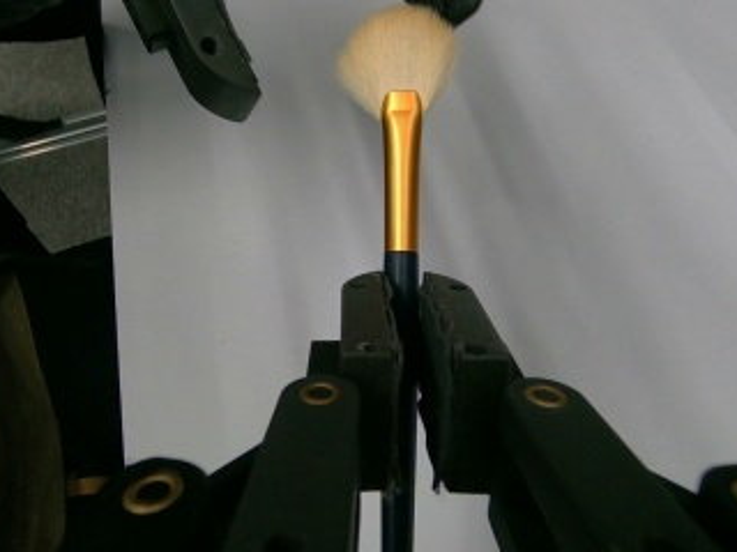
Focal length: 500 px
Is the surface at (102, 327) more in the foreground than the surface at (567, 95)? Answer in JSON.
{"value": false}
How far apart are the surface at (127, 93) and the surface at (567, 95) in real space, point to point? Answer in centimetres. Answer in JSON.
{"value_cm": 23.4}
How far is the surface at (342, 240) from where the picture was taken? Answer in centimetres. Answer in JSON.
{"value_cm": 22.2}
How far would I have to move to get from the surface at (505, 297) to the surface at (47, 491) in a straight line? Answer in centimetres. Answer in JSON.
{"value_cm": 26.5}
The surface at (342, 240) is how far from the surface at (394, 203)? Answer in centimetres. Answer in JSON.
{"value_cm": 13.4}
